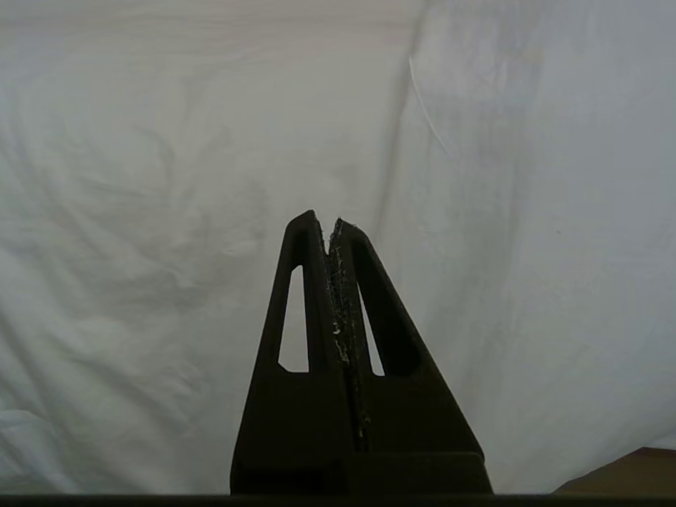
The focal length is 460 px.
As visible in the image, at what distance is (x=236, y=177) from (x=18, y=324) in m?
0.193

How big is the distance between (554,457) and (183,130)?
318 mm

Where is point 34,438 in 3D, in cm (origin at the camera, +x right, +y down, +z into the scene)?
(-22.5, 13.7, 32.1)

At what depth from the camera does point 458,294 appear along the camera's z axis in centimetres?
29.7

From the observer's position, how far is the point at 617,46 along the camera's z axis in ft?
1.012

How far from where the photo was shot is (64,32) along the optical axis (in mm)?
406

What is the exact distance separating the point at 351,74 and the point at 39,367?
31.7 cm

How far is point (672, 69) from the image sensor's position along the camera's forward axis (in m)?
0.301

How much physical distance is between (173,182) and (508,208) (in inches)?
8.79

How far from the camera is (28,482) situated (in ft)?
1.051

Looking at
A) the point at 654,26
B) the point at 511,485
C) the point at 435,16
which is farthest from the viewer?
the point at 435,16

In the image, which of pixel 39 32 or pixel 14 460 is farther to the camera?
pixel 39 32

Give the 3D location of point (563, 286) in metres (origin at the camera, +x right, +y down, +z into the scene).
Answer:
(0.133, 0.019, 0.287)

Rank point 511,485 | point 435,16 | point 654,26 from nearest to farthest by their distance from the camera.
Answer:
point 511,485 < point 654,26 < point 435,16

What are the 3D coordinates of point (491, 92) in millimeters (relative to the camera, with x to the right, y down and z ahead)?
(98, -104, 306)

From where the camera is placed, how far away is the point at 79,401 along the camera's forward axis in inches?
12.68

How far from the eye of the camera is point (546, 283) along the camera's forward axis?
0.945 feet

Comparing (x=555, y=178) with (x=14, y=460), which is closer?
(x=555, y=178)

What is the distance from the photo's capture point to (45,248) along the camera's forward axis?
31.4 centimetres

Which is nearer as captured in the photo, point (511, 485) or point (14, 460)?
point (511, 485)

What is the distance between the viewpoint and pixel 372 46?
1.214ft

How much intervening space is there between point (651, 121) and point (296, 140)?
0.219m

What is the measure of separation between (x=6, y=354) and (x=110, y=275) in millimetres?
99
